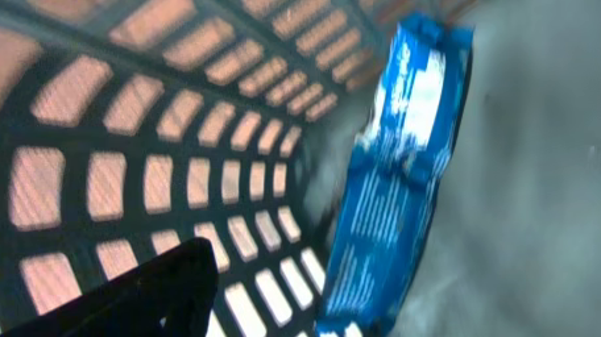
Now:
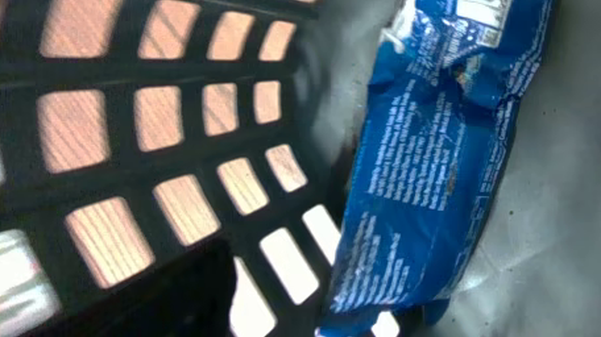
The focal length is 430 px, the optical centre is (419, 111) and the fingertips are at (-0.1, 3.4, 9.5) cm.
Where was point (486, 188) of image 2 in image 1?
[421, 232]
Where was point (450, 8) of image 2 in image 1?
[400, 123]
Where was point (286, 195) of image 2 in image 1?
[290, 239]
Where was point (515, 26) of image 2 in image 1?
[436, 135]
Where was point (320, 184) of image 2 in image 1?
[309, 236]
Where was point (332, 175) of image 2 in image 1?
[317, 230]
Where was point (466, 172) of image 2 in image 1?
[409, 220]
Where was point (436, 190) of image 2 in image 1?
[392, 229]
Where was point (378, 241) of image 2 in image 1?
[356, 261]
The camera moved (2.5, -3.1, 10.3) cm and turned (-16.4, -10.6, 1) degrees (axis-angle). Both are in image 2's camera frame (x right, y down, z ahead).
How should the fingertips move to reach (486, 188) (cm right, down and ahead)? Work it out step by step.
In image 1: (421, 232)
Lens distortion: small
Without the rotation = (421, 232) rotated by (16.4, 10.6, -1) degrees = (501, 106)
Shift in y = 106 − 188 = -82 px
Pixels from centre = 106 − 111 = -5 px
Depth = (focal length × move down − pixels from centre × move ahead) / shift = (430 × (-3.1) − (-5) × 10.3) / (-82) = (-1333 − (-51.5)) / (-82) = -1281.5 / (-82) = 15.6 cm
Right of the camera = (x − centre x) × depth / focal length = (486 − 419) × 15.6 / 430 = 2.4 cm
Down from the camera = (y − centre y) × depth / focal length = (188 − 111) × 15.6 / 430 = 2.8 cm
From the fingertips = (right, down, depth) − fingertips = (2.4, 2.8, 15.6) − (-0.1, 3.4, 9.5) = (2.5, -0.6, 6.1) cm
Would closing now pinch that exact spot? no
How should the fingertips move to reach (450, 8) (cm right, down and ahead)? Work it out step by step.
In image 1: (400, 123)
Lens distortion: small
Without the rotation = (400, 123) rotated by (16.4, 10.6, -1) degrees = (480, -4)
Shift in x = 480 − 450 = 30 px
Pixels from centre = 480 − 419 = 61 px
Depth = (focal length × move right − pixels from centre × move ahead) / shift = (430 × 2.5 − 61 × 10.3) / 30 = (1075 − 628.3) / 30 = 446.7 / 30 = 14.9 cm
Right of the camera = (x − centre x) × depth / focal length = (450 − 419) × 14.9 / 430 = 1.1 cm
Down from the camera = (y − centre y) × depth / focal length = (8 − 111) × 14.9 / 430 = -3.6 cm
From the fingertips = (right, down, depth) − fingertips = (1.1, -3.6, 14.9) − (-0.1, 3.4, 9.5) = (1.2, -7.0, 5.4) cm
Would closing now pinch that exact spot? no
